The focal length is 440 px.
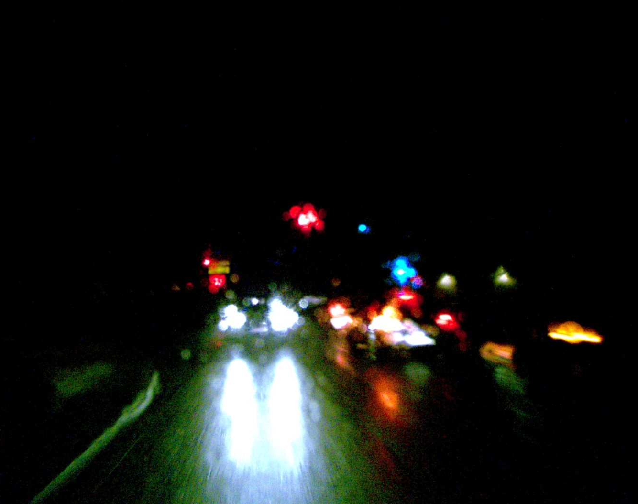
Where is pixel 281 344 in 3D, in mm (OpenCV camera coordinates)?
(-1206, 3012, 14017)

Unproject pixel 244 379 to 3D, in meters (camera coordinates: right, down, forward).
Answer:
(-1.45, 2.50, 8.27)

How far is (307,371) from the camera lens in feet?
30.0

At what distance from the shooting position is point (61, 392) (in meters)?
6.56

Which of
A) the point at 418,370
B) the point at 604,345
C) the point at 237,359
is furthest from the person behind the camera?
the point at 237,359

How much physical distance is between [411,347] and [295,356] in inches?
133

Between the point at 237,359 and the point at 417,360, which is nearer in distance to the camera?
the point at 417,360

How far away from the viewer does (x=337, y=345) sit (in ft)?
44.4

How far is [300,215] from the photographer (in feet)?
88.6

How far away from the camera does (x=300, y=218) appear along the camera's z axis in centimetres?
2694

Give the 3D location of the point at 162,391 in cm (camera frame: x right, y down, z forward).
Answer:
(-278, 248, 730)

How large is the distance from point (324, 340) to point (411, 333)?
6.01m

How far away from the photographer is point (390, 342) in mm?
9260

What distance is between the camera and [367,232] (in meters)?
27.8

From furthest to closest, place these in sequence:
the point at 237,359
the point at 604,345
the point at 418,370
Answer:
the point at 237,359
the point at 418,370
the point at 604,345

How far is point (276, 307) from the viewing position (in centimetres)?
1410

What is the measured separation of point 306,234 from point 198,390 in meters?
20.1

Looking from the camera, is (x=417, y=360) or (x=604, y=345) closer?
(x=604, y=345)

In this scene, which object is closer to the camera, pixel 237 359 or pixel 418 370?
pixel 418 370

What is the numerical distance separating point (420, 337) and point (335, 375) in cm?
200

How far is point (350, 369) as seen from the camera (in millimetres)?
9258

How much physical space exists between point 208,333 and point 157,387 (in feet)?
36.3

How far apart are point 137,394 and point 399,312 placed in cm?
551
